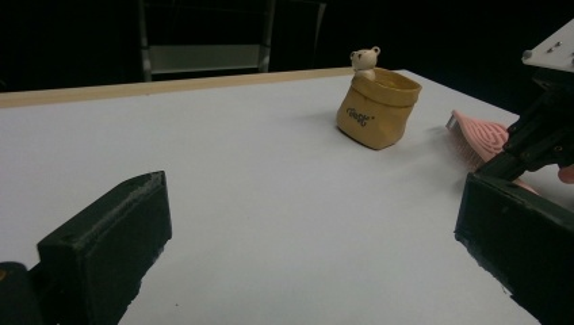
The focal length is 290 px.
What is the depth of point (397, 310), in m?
0.18
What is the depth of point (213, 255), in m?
0.20
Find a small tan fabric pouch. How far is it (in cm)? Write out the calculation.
Position in the image: (375, 107)
Edge pixels: (349, 92), (412, 107)
Apparent size = sqrt((412 - 349)**2 + (107 - 92)**2) = 65 px
True size ~ 7.3 cm
Depth = focal length * true size / apparent size = 290 * 7.3 / 65 = 32.6 cm
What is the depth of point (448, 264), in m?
0.22
